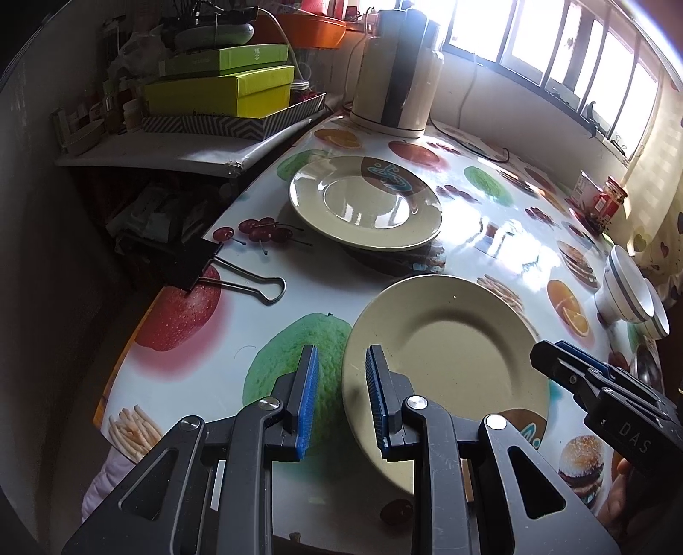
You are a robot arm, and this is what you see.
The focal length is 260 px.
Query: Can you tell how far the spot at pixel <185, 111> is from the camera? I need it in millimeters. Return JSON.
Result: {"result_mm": 316}
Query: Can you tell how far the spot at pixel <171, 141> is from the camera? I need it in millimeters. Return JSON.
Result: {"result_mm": 325}
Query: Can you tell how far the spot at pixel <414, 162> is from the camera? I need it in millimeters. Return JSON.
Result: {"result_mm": 332}
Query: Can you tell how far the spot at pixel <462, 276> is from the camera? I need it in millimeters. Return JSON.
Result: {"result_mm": 211}
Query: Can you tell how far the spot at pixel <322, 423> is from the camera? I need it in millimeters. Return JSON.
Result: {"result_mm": 131}
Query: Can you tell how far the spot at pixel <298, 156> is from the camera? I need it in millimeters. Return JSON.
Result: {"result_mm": 293}
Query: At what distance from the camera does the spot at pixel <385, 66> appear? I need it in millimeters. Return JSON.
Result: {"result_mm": 298}
